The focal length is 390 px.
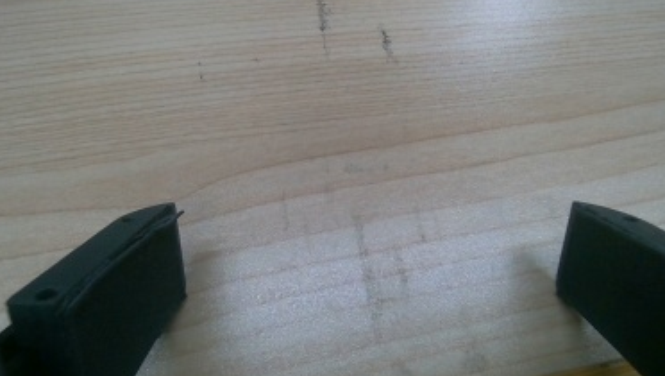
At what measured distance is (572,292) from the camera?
8.7 centimetres

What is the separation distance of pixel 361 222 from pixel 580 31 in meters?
0.110

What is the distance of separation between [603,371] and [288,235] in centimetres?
8.5

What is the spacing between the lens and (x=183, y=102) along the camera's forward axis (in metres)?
0.128

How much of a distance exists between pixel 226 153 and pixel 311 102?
0.032 metres

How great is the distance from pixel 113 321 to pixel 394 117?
9.5 centimetres

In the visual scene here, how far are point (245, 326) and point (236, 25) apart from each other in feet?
0.347

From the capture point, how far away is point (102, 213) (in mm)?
112

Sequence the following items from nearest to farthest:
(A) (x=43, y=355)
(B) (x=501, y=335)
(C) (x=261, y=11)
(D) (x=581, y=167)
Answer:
1. (A) (x=43, y=355)
2. (B) (x=501, y=335)
3. (D) (x=581, y=167)
4. (C) (x=261, y=11)

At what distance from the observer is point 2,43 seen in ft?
0.458

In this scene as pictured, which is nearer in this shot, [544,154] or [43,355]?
[43,355]

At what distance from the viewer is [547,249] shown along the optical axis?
0.352ft

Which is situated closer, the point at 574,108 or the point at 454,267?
the point at 454,267

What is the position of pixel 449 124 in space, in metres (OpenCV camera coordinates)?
(0.037, -0.020, 0.125)

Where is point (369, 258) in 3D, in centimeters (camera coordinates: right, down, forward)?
(1.0, 1.9, 10.6)

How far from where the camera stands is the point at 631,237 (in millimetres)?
70

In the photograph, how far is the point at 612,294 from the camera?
2.95 inches

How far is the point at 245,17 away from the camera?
145 mm

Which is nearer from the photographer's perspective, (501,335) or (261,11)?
(501,335)

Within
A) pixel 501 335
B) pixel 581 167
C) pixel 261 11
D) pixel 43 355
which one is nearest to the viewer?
pixel 43 355

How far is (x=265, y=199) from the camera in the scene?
114mm

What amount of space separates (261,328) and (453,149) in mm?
76

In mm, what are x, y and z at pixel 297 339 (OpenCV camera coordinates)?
(-9, 38, 97)
